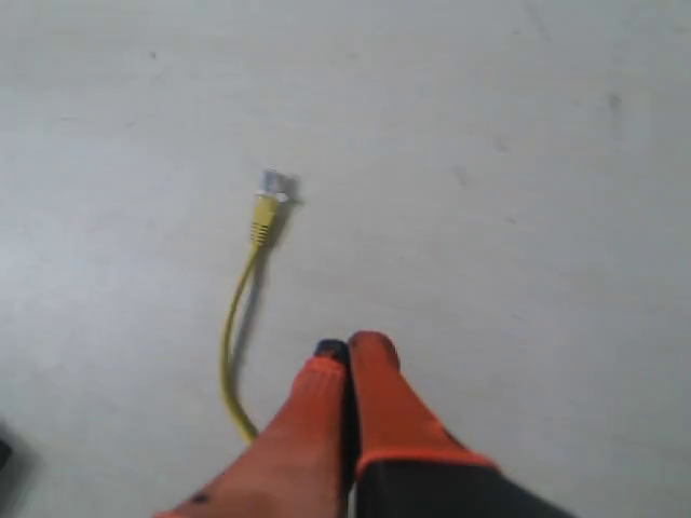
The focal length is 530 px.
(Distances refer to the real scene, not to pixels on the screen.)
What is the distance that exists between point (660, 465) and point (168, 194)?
0.879 ft

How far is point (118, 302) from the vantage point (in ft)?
0.935

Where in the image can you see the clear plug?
(272,183)

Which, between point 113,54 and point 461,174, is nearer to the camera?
point 461,174

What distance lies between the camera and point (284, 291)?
0.271m

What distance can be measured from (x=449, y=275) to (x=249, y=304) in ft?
0.334

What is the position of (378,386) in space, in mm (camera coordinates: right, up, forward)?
(6, -26, 92)

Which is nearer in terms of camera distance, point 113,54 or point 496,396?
point 496,396

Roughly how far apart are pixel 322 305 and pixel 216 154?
10.3 cm

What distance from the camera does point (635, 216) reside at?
0.817ft

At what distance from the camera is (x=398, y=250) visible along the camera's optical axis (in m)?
0.265

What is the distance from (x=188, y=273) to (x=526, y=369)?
17.4 centimetres

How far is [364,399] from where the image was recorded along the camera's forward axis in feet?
0.288

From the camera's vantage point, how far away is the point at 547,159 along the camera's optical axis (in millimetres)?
261

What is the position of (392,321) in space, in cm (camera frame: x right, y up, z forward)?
(2.3, -4.1, 25.9)

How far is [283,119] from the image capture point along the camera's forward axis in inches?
11.42

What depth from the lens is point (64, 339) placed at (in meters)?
0.286

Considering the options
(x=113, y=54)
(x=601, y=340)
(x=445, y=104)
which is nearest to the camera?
(x=601, y=340)
